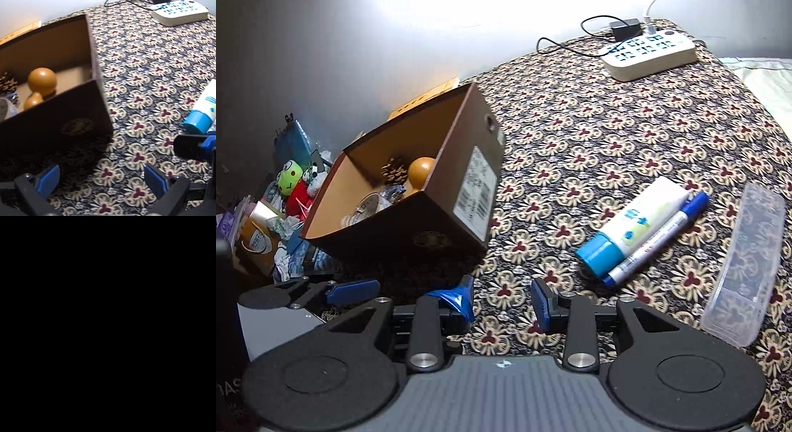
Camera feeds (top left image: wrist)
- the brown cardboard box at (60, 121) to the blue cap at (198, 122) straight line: 19 cm
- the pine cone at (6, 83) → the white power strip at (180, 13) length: 47 cm
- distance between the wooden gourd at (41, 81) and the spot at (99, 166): 18 cm
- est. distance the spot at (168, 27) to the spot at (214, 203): 46 cm
